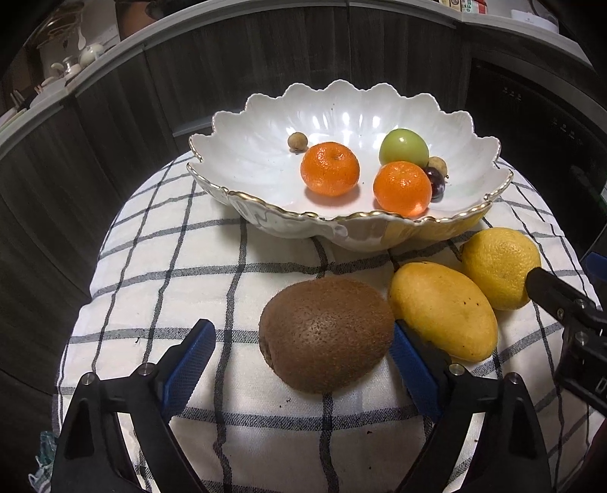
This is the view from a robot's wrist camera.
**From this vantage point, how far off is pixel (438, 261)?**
Estimated at 0.15 m.

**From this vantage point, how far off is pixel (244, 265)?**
Estimated at 0.17 m.

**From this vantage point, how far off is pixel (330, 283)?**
Estimated at 0.10 m.

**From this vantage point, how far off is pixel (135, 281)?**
Estimated at 0.17 m.

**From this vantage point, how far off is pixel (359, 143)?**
Estimated at 0.26 m.

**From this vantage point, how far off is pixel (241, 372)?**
Estimated at 0.12 m.

